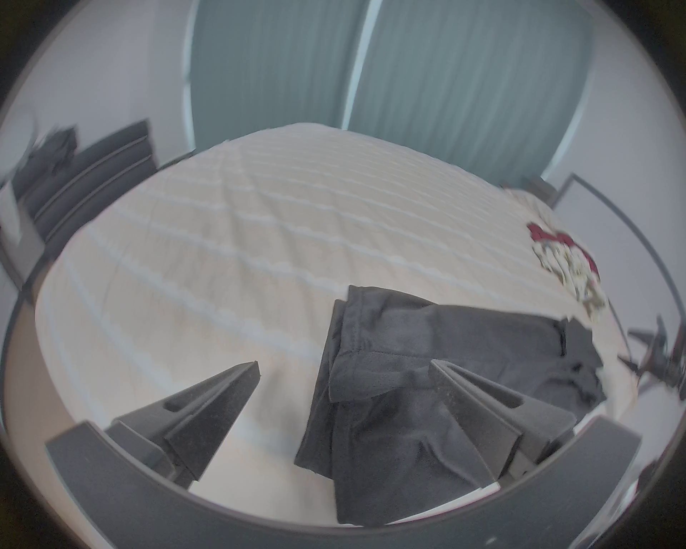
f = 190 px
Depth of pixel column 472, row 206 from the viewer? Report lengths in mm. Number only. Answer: 509
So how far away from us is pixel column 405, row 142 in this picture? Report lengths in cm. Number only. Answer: 119.0
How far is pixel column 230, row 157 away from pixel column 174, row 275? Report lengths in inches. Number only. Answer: 16.8
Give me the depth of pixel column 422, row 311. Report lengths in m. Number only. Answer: 0.187
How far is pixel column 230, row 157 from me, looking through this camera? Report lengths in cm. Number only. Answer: 41.6
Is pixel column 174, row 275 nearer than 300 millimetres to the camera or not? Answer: Yep.
